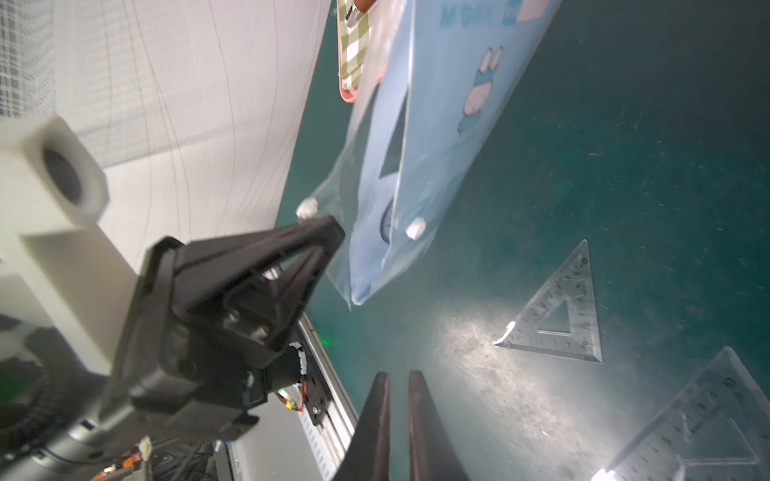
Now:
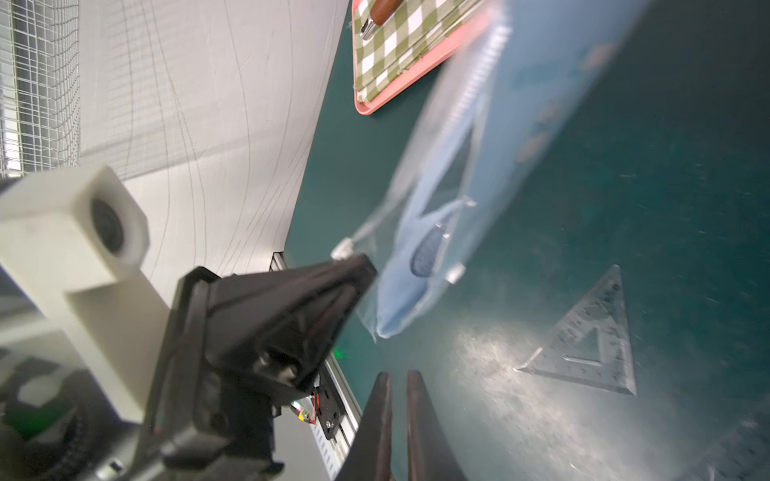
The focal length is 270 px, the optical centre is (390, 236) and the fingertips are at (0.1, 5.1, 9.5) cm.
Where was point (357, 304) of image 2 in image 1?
[327, 266]
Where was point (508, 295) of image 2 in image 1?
[485, 274]
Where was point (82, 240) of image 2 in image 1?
[35, 182]
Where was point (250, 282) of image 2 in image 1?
[217, 244]
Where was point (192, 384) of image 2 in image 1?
[158, 332]
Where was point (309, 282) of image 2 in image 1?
[276, 241]
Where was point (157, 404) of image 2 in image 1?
[124, 356]
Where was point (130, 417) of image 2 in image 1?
[97, 369]
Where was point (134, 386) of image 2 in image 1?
[99, 338]
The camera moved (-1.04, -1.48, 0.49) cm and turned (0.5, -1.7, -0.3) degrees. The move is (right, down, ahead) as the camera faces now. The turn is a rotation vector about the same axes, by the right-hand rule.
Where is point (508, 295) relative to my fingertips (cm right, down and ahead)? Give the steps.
In image 1: (485, 274)
Lens distortion: small, but non-square pixels can throw off triangulation
Depth: about 25.4 cm
Right of the camera: about 11.1 cm
Down from the camera: about 5.2 cm
From the fingertips = (right, down, depth) - fingertips = (11.1, 5.2, 25.4) - (0.1, 5.1, 9.5) = (11.0, 0.1, 15.9) cm
Between the fingers? no
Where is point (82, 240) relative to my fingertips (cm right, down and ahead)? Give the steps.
In image 1: (35, 182)
Lens distortion: small, but non-square pixels can throw off triangulation
Depth: about 7.9 cm
Right of the camera = (x - centre x) * depth / focal length = (82 - 390) * 7.9 / 270 = -9.0 cm
Down from the camera = (y - centre y) * depth / focal length = (240 - 236) * 7.9 / 270 = 0.1 cm
From the fingertips = (right, down, depth) - fingertips = (-9.0, 0.1, 7.9) - (0.1, 5.1, 9.5) = (-9.1, -5.0, -1.6) cm
Between the fingers? no
